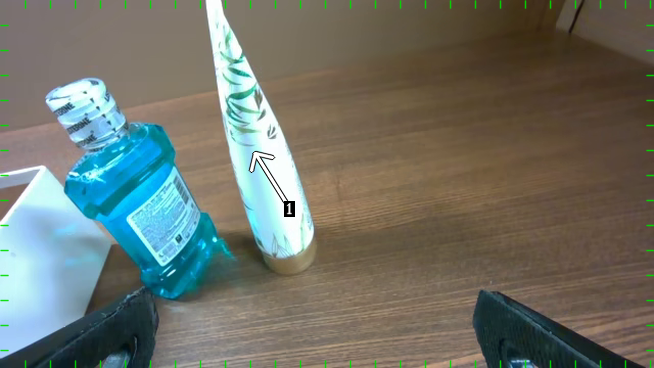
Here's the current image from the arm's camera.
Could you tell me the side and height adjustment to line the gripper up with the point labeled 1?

43mm to the left and 2mm up, then it's aligned.

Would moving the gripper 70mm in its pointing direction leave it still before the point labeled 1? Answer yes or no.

yes

